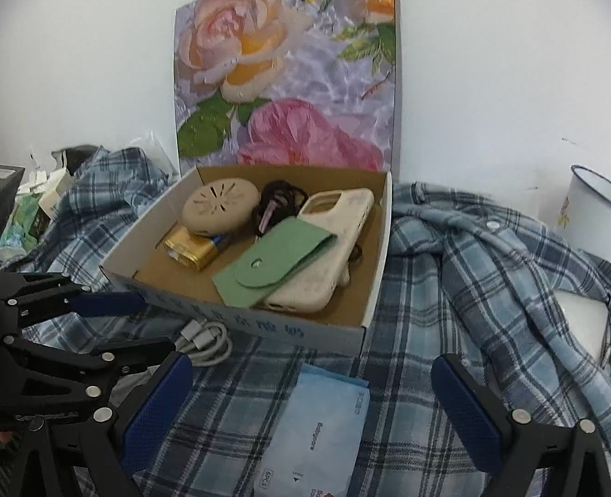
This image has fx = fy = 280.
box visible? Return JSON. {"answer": true}
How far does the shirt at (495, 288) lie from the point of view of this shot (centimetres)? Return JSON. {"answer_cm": 17.8}
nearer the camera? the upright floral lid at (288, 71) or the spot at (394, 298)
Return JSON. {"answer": "spot at (394, 298)"}
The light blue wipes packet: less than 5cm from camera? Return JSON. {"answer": false}
